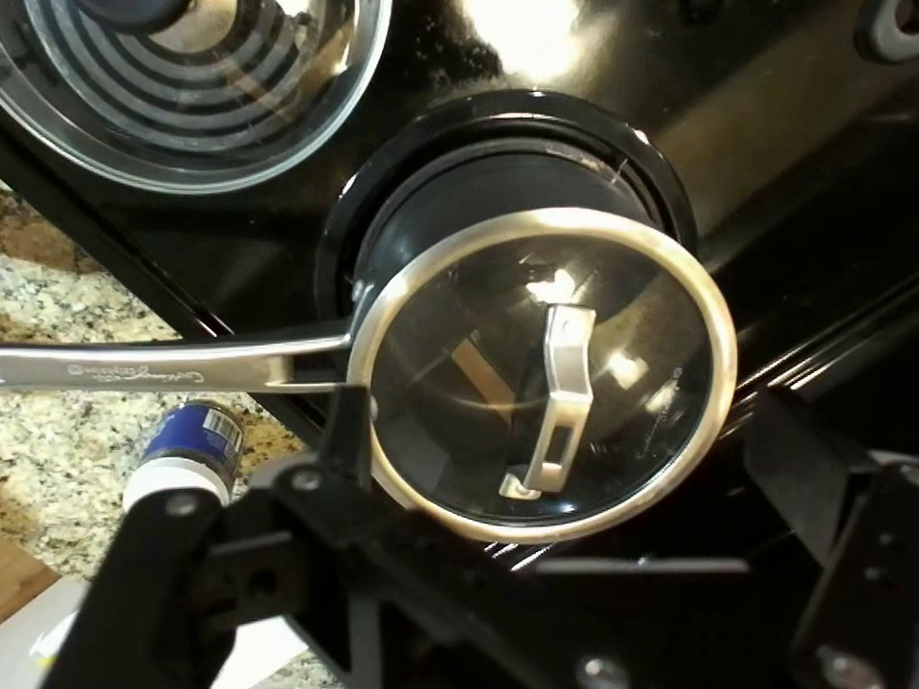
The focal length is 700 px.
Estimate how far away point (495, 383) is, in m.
0.333
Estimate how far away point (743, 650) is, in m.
0.083
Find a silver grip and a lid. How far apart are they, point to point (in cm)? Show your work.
Silver grip: pixel (570, 353), depth ~ 29.8 cm
Lid: pixel (528, 373), depth ~ 32.0 cm
Difference across the image ~ 1.7 cm
Depth difference = 32.0 - 29.8 = 2.2 cm
Straight-line distance = sqrt(difference across the image**2 + depth difference**2) = sqrt(1.7**2 + 2.2**2) = 2.8 cm
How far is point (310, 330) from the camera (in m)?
0.337
